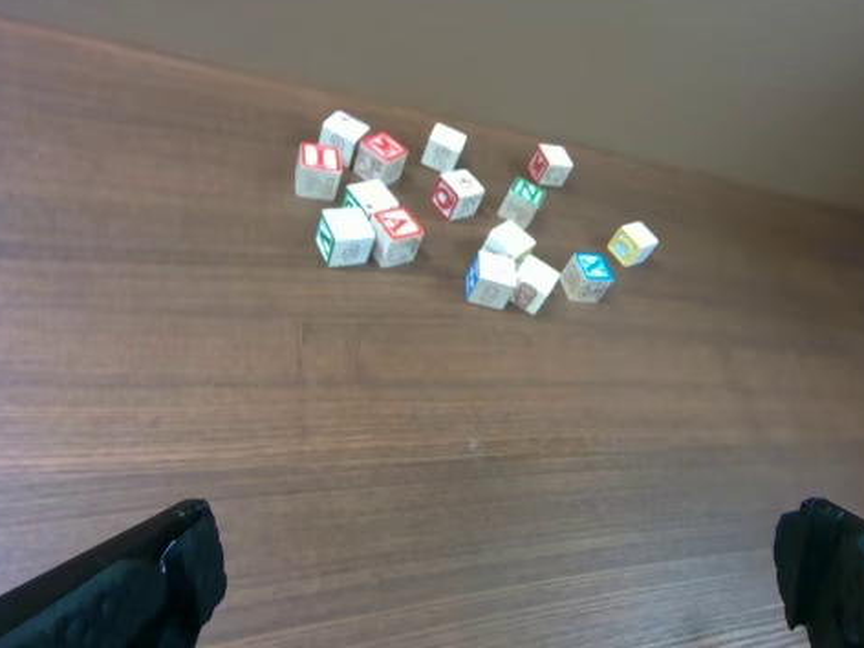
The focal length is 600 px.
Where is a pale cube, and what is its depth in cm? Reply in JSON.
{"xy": [493, 270], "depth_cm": 44.9}
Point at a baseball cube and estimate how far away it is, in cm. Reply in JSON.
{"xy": [346, 237], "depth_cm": 41.2}
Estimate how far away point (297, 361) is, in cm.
36.8
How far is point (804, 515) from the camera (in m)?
0.093
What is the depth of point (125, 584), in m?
0.072
